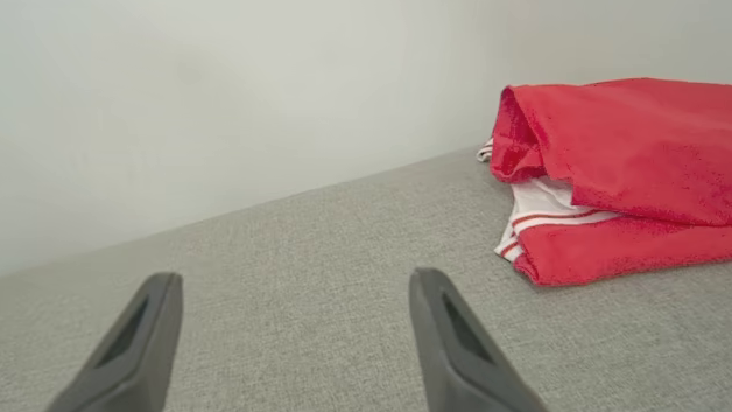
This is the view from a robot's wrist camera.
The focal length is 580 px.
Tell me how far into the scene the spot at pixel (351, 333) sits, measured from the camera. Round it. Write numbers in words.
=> twenty-seven centimetres
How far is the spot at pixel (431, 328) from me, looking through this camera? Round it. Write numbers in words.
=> ten centimetres
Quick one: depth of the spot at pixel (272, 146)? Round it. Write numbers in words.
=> fifty-nine centimetres
